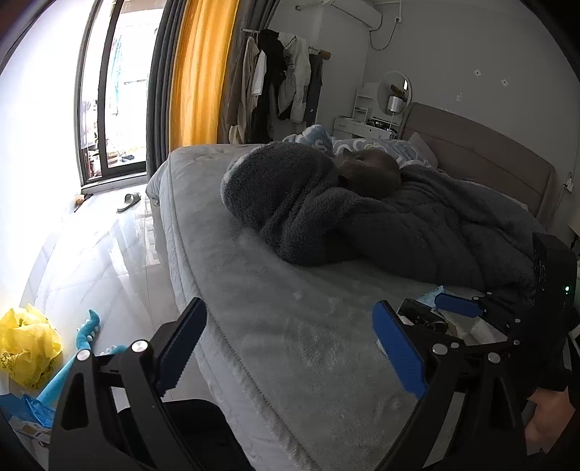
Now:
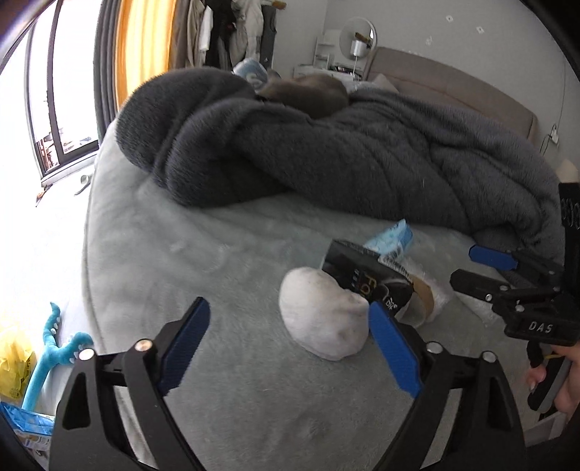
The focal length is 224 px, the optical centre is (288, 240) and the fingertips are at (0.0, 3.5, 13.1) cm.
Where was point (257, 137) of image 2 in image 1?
[358, 224]
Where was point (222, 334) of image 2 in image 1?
[343, 353]
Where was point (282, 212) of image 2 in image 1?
[361, 274]
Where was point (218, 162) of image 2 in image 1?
[326, 236]
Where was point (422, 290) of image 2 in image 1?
[452, 328]
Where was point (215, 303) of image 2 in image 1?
[334, 335]
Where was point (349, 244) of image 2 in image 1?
[414, 301]
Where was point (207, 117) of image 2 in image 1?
[325, 203]
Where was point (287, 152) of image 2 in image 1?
[374, 236]
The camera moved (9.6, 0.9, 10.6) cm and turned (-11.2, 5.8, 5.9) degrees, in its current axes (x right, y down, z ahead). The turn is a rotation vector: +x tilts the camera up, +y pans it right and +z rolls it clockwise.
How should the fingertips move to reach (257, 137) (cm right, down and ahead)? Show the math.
Match in image 1: (358, 224)
Lens distortion: too large to triangulate
Estimated depth: about 20.9 cm
Right of the camera: about -3.1 cm
Down from the camera: about -10.5 cm
Offset = (right, down, depth) - fingertips = (-3.1, -10.5, 20.9) - (0.0, 3.5, 13.1) = (-3.1, -14.0, 7.8) cm
If I closed now, would that point be between the fingertips? no
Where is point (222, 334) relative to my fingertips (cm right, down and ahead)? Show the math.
Match in image 1: (343, 353)
Lens distortion: too large to triangulate
Estimated depth: about 14.2 cm
Right of the camera: about -4.6 cm
Down from the camera: about 6.6 cm
Offset = (right, down, depth) - fingertips = (-4.6, 6.6, 14.2) - (0.0, 3.5, 13.1) = (-4.6, 3.1, 1.1) cm
If I closed now, would that point be between the fingertips? no
